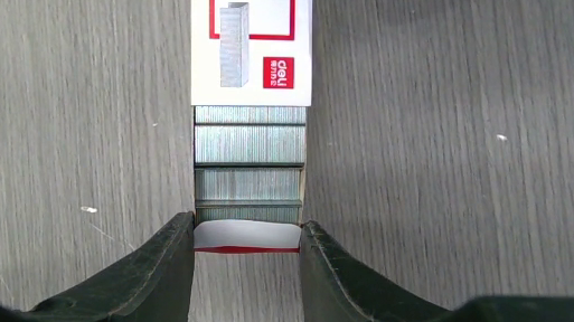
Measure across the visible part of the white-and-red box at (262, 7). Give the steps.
Physical size ≈ 3.7 cm
Edges: (191, 7), (311, 7)
Apparent size = 311 − 191 = 120 px
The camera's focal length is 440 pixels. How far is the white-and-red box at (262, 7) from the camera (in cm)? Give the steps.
Distance = focal length × physical size ÷ apparent size = 440 × 3.7 ÷ 120 = 13.6 cm
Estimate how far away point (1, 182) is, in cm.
22.6
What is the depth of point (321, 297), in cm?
9.3
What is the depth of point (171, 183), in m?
0.211
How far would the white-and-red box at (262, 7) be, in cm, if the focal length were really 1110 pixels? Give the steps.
Distance = focal length × physical size ÷ apparent size = 1110 × 3.7 ÷ 120 = 34.2 cm
